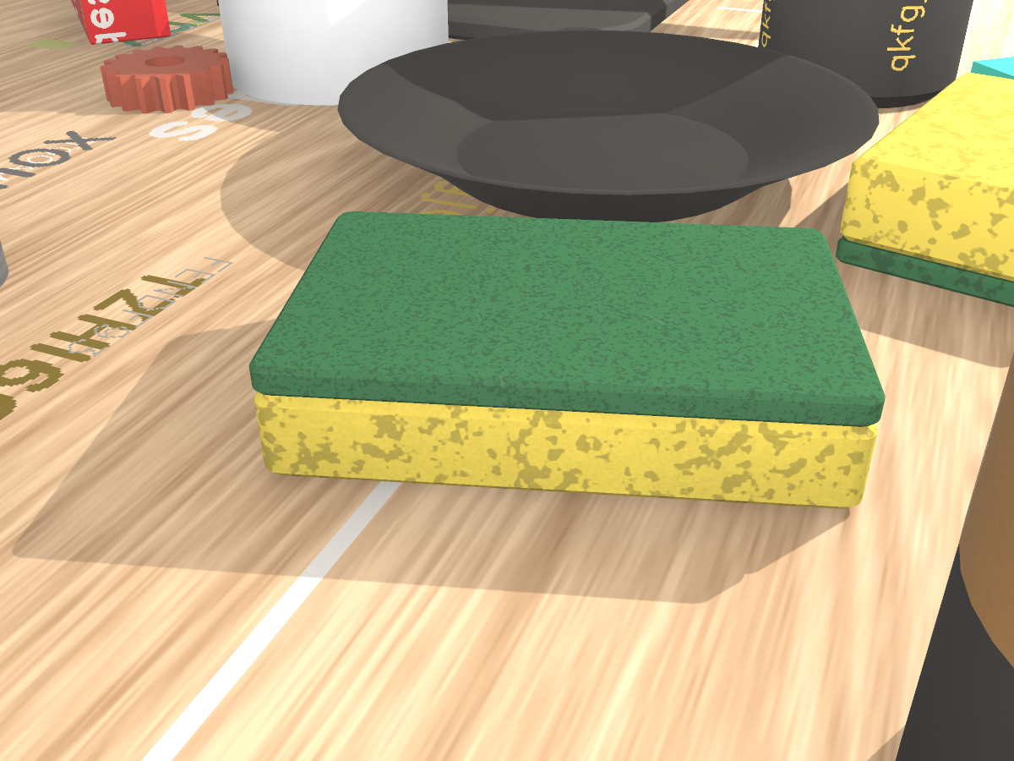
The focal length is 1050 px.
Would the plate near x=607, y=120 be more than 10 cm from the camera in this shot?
yes
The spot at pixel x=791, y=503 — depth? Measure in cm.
about 18.5 cm
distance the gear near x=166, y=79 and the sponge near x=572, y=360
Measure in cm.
about 25.7 cm
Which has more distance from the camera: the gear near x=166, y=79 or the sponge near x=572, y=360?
the gear
